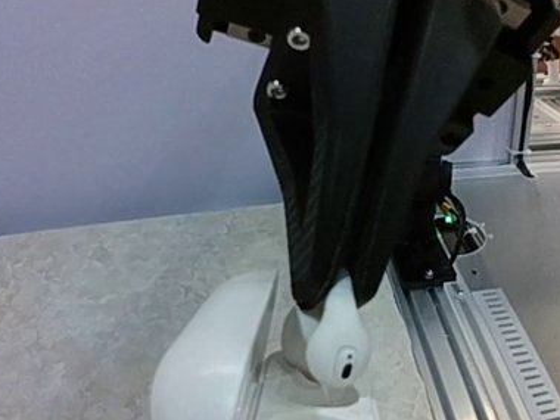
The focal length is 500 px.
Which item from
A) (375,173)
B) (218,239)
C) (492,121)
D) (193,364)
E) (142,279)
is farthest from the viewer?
(492,121)

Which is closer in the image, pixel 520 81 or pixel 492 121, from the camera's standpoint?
pixel 520 81

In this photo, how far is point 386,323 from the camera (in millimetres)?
530

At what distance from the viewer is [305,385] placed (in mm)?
95

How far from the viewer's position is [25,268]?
701 millimetres

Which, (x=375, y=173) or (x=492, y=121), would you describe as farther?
(x=492, y=121)

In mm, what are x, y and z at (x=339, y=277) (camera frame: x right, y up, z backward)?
(12, -13, -98)

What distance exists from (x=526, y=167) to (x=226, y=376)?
0.868m

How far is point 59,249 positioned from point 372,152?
0.742 metres

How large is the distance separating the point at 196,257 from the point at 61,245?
24.6 cm

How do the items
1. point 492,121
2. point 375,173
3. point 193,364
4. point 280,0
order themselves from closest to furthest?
point 193,364, point 375,173, point 280,0, point 492,121

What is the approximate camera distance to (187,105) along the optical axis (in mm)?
764

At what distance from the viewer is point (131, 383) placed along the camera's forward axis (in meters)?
0.491

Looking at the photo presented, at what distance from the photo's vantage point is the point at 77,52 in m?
0.717

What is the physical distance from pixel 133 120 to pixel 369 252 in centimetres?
73.7

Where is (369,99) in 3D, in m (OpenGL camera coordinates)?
(0.018, 0.022, -0.098)

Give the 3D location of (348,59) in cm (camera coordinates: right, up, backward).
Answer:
(1.4, 3.1, -9.8)

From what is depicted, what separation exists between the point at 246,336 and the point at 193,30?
70.4cm

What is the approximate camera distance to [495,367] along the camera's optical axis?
45.1 cm

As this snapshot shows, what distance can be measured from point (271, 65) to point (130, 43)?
653 mm

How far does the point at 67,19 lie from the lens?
0.691m

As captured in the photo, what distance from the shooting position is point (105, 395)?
1.575 ft

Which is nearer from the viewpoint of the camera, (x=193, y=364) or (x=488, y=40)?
(x=193, y=364)
